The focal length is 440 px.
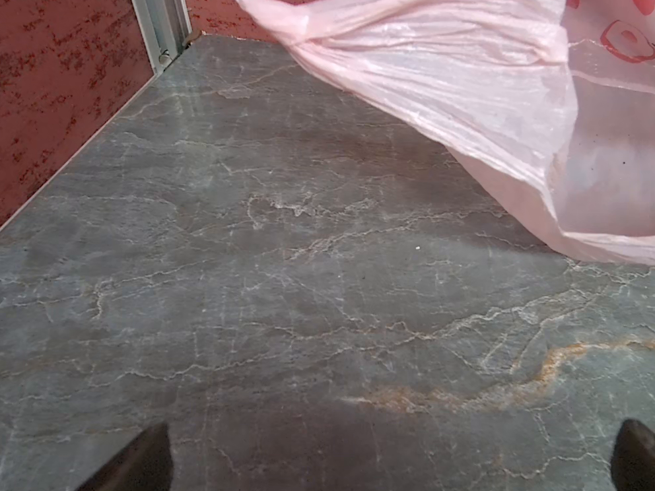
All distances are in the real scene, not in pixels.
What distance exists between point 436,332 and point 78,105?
0.349 m

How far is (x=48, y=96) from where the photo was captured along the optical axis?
36.8cm

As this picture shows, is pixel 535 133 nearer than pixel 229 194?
Yes

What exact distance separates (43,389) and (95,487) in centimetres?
15.8

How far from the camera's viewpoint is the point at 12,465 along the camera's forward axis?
202 millimetres

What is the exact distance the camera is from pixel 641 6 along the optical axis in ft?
1.090

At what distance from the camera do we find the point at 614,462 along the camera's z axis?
9.2 cm

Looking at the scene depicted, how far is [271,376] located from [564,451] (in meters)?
0.131

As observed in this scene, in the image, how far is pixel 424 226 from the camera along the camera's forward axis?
0.270 m

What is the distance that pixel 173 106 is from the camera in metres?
0.360

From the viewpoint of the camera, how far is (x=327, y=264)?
255 mm

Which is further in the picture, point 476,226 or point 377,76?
point 476,226

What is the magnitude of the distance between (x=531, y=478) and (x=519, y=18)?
0.165 meters

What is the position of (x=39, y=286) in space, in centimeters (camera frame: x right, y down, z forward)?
(-14.4, 1.7, 25.6)

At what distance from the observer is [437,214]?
277mm

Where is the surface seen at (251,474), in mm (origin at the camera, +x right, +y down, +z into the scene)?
(-27, 83, 192)

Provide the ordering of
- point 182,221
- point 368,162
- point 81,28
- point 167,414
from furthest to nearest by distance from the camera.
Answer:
point 81,28 > point 368,162 > point 182,221 > point 167,414

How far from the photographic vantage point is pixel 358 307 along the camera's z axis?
23.6 centimetres

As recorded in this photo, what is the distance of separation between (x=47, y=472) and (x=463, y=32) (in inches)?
8.43

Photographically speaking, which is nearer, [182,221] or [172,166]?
[182,221]

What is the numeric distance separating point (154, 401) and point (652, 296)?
25.6 centimetres

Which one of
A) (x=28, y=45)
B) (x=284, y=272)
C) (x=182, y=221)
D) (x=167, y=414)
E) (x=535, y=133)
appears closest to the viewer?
(x=535, y=133)

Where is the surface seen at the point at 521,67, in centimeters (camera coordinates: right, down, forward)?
(5.4, -4.6, 11.3)
